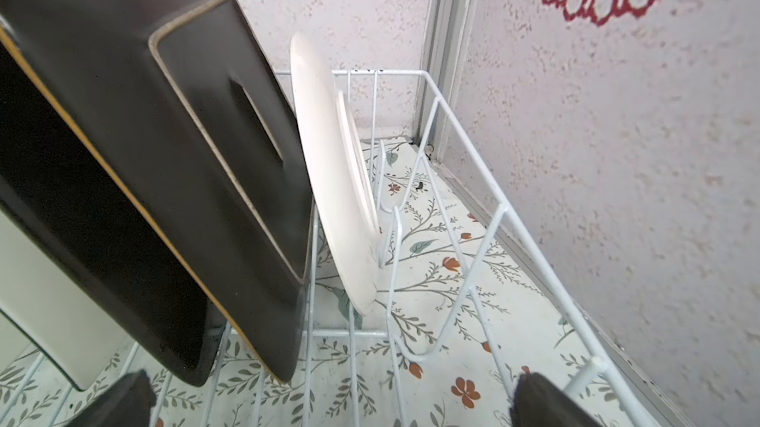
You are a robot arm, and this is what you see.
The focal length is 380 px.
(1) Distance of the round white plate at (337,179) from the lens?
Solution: 18.7 centimeters
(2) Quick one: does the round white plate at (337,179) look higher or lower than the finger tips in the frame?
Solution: higher
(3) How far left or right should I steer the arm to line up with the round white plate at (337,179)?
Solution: right: 0.3 centimeters
